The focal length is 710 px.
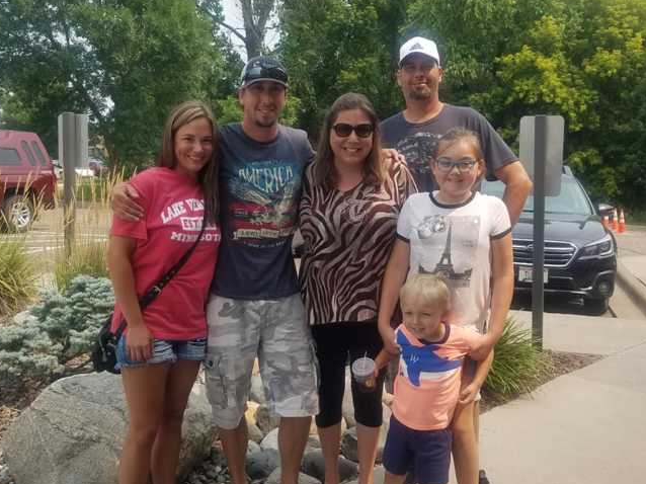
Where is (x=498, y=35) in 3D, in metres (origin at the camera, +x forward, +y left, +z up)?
(25.47, -6.37, 7.47)

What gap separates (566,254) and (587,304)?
1.08m

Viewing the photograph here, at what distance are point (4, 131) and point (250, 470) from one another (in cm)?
1256

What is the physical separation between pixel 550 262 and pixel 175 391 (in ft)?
19.3

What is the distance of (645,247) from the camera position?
15.1 meters

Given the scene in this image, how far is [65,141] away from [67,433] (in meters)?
4.74

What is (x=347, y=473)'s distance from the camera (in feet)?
11.6

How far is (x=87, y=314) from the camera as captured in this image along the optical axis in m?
4.48

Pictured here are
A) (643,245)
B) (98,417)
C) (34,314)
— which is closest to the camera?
(98,417)

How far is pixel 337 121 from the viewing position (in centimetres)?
280

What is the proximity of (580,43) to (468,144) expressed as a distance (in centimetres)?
2462

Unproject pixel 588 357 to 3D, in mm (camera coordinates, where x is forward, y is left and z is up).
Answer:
(5638, -2123, -926)

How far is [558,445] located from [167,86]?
2310cm

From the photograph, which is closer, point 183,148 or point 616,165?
point 183,148

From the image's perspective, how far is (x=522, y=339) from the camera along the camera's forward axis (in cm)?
489

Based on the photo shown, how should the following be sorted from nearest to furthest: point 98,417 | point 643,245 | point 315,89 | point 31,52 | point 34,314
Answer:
point 98,417, point 34,314, point 643,245, point 31,52, point 315,89

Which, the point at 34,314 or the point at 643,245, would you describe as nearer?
the point at 34,314

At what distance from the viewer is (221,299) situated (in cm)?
279

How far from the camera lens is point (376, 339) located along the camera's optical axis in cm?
292

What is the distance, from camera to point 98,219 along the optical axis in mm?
6439

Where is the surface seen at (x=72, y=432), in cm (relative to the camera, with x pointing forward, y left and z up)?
(308, 109, -83)

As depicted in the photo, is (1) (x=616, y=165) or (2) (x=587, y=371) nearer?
(2) (x=587, y=371)

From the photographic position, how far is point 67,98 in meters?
25.3
